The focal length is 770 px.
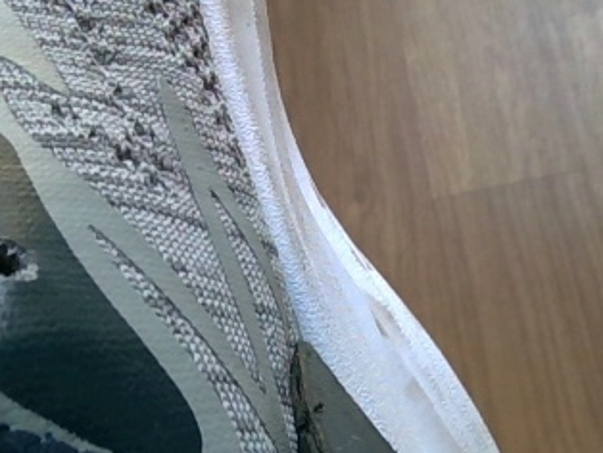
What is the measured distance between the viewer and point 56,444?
0.058 m

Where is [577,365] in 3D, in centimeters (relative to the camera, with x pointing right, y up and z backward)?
(16.4, -8.3, -48.3)

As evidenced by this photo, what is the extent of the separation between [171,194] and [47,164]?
15 mm

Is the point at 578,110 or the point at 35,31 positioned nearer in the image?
the point at 35,31

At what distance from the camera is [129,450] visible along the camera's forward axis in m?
0.063

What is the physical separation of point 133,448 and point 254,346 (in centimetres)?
1.9

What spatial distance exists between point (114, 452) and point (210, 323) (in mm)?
17

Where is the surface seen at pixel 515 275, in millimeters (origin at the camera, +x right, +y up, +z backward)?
(136, -31, -512)

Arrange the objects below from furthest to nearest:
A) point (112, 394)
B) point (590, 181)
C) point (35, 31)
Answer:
point (590, 181), point (35, 31), point (112, 394)

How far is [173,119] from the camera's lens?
0.303 ft

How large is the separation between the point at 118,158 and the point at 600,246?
18.58 inches

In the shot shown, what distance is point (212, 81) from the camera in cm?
10.9

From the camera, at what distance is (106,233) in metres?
0.070

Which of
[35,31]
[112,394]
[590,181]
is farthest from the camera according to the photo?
[590,181]

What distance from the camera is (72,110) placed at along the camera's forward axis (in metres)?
0.078

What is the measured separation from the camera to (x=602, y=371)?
47.8cm

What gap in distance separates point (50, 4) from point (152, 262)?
0.039 meters

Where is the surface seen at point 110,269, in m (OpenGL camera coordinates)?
(-0.017, -0.004, -0.068)

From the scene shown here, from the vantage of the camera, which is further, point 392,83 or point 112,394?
point 392,83

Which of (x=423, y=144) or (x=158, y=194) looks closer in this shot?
(x=158, y=194)

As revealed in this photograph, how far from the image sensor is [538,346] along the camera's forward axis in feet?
1.613

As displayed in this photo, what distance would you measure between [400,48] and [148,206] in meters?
0.540

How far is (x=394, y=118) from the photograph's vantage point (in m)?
0.572
